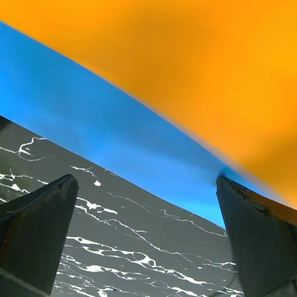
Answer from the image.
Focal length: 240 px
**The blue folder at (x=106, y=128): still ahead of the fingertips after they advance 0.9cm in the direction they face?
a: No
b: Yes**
b: Yes

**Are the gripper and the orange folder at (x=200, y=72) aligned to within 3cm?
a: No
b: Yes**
a: No

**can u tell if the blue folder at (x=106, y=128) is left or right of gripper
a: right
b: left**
b: left

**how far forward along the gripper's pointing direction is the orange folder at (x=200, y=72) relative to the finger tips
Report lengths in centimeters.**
1.7cm

